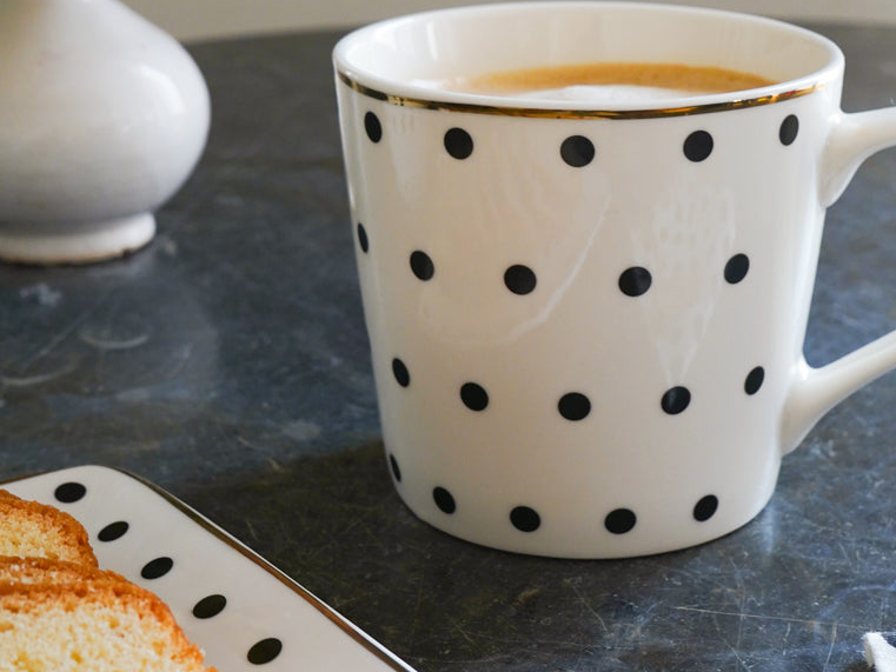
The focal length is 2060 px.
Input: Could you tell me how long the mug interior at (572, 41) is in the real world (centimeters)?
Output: It's about 9.6 cm long.
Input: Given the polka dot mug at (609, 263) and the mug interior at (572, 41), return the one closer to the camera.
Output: The polka dot mug, I think.
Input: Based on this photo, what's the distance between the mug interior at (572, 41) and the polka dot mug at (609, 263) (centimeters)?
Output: The distance is about 8.0 cm.
